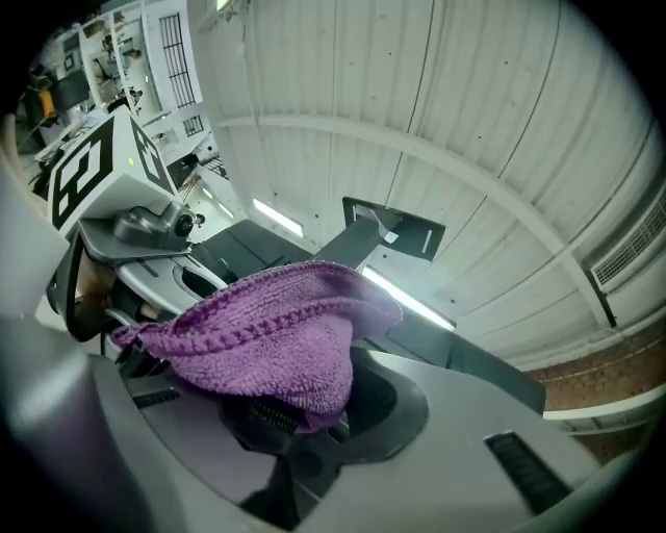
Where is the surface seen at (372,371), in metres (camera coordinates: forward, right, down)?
(0.073, 0.022, 0.054)

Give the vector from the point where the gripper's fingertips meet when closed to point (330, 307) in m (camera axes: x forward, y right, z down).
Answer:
(-0.027, 0.007, -0.033)

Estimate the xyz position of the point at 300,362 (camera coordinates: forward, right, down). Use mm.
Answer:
(64, -14, 43)

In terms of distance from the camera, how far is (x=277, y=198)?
2684 millimetres

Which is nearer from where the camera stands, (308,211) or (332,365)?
(332,365)

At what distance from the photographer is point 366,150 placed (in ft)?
3.899

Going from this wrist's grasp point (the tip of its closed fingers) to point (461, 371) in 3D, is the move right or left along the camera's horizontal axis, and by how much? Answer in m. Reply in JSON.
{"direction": "right", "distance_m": 0.235}

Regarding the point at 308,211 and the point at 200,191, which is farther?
the point at 200,191

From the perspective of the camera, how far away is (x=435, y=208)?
1144 mm

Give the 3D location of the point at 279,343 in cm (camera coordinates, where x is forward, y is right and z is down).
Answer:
(6.5, -2.3, 3.3)

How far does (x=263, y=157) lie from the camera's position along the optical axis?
2079 millimetres

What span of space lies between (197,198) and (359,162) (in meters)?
6.517

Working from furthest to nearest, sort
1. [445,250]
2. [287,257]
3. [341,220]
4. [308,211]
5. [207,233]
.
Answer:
1. [207,233]
2. [308,211]
3. [341,220]
4. [445,250]
5. [287,257]

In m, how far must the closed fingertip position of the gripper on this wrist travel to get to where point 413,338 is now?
0.231

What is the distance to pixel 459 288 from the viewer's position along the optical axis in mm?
1425

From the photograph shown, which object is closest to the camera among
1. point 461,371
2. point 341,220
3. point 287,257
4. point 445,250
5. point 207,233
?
point 461,371

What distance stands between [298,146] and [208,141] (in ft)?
17.280

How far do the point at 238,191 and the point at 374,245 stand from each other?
4.606 m

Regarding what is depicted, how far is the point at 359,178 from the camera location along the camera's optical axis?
56.94 inches

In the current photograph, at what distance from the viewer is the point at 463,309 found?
1530 millimetres

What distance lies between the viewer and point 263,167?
226.2cm

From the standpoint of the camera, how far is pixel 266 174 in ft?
7.720

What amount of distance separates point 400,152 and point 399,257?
112.7cm

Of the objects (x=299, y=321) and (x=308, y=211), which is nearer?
(x=299, y=321)

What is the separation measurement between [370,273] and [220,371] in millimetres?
1736

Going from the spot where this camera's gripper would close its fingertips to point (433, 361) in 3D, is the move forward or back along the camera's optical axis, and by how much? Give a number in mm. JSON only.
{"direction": "forward", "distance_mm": 112}

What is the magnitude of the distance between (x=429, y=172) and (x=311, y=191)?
4.864 feet
